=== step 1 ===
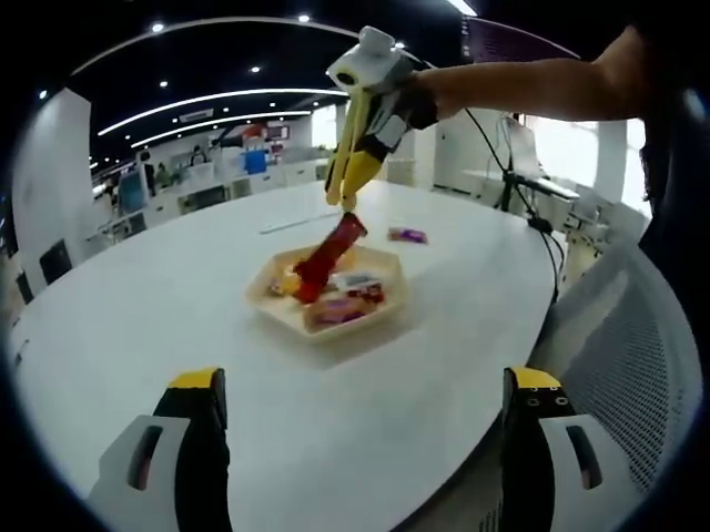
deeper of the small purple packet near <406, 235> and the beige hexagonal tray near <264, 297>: The small purple packet.
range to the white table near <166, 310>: 10.7 inches.
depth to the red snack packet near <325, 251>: 11.1 inches.
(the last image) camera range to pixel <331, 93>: 180.7 inches.
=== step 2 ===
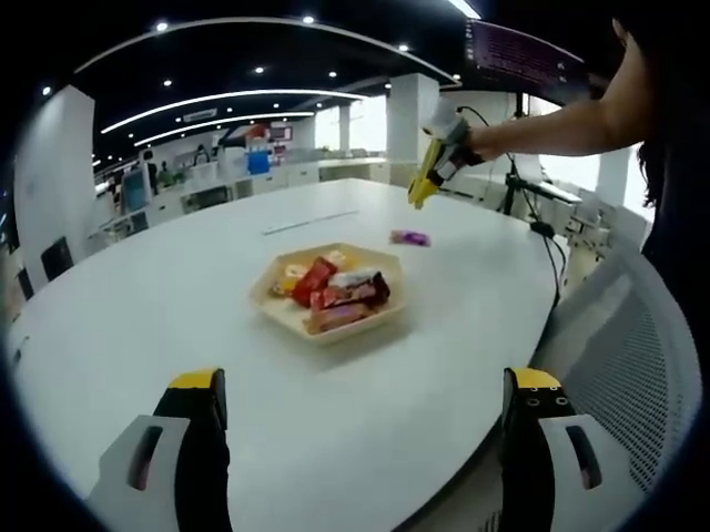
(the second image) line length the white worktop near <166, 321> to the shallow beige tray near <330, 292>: 10.1 inches.
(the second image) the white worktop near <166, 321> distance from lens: 9.9 inches.
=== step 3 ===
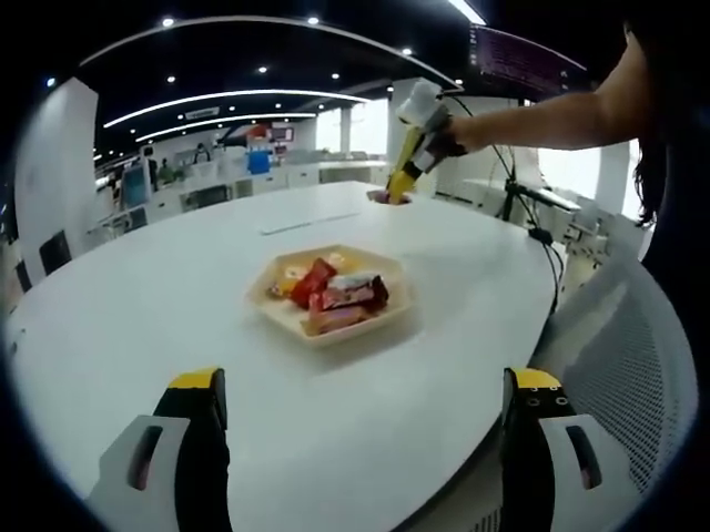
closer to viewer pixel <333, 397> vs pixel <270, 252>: Pixel <333, 397>.
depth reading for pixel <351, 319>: 9.9 inches.
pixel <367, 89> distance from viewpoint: 172.4 inches.
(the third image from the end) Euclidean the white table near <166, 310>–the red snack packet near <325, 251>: 11.1 inches.
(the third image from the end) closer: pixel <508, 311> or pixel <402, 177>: Pixel <508, 311>.
